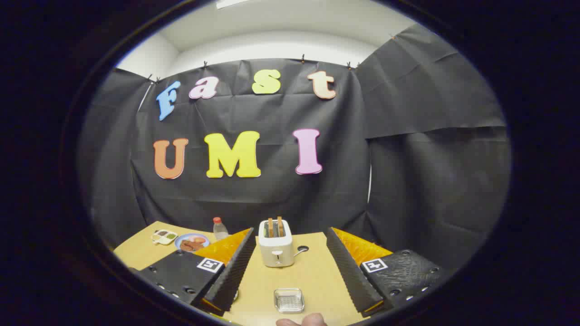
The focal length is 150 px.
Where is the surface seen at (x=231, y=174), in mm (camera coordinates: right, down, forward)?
(-374, 55, 819)

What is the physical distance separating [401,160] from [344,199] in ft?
1.561

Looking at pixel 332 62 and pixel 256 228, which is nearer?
pixel 256 228

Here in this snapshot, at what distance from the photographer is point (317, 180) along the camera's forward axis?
35.76 inches

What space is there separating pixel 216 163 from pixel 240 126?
11.77 inches

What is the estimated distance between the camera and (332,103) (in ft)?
3.002

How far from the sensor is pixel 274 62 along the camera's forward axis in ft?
2.857

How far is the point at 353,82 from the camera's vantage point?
0.916 metres

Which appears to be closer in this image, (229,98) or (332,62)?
(229,98)

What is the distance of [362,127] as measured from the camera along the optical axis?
35.91 inches

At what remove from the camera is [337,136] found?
92.0 cm

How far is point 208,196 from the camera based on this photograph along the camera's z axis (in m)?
0.780

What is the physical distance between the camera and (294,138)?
2.916 ft

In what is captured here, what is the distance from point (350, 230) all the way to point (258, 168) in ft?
2.665

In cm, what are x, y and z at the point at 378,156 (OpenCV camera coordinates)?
(54.7, -6.8, 84.1)

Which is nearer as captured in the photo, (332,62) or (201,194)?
(201,194)

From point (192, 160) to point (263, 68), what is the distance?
0.924m

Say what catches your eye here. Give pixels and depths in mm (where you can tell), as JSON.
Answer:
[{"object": "tan bench", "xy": [313, 275]}, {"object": "small square metal tray", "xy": [289, 299]}, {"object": "white toaster", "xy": [276, 247], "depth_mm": 420}, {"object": "small white divided dish", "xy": [164, 237]}, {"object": "clear bottle", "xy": [220, 228]}]
